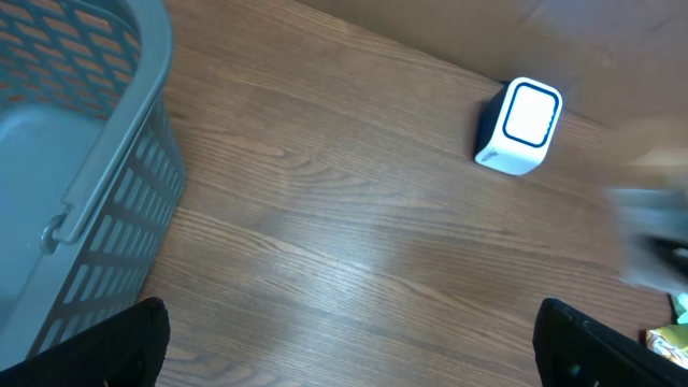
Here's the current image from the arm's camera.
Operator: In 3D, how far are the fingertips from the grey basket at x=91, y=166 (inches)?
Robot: Approximately 7.1 in.
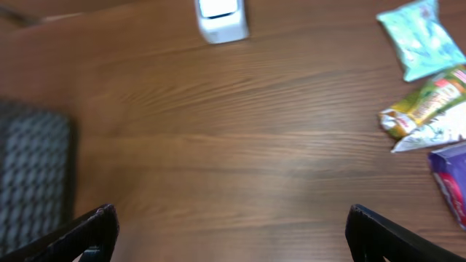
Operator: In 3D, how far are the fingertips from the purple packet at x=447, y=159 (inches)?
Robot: Approximately 16.1 in.
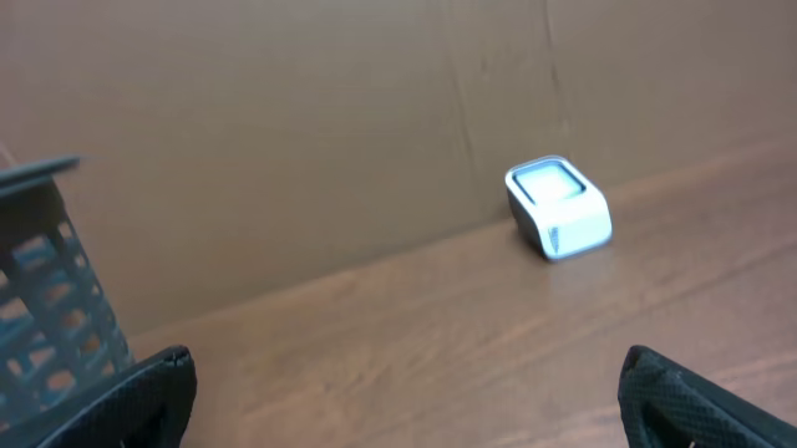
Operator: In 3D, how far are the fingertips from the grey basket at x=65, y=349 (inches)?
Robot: Approximately 9.4 in.
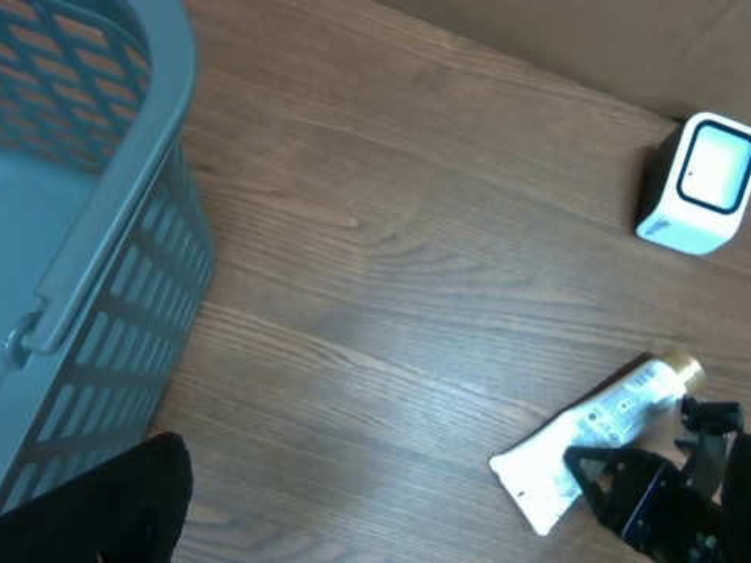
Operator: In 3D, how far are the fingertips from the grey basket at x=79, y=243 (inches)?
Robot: Approximately 7.1 in.
